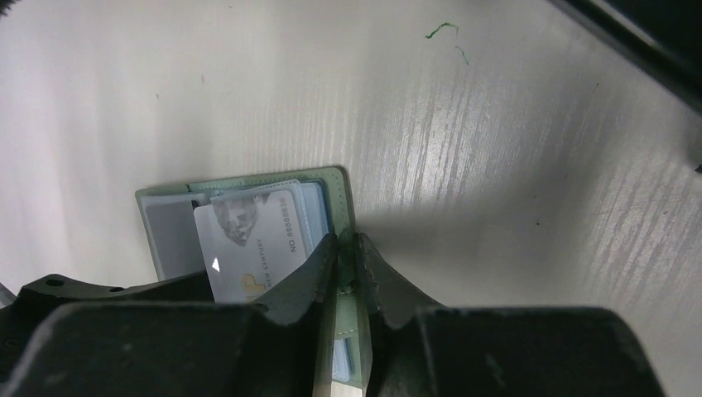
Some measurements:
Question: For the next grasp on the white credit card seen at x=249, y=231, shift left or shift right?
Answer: Left.

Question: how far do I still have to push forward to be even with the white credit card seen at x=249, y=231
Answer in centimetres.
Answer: 1.1 centimeters.

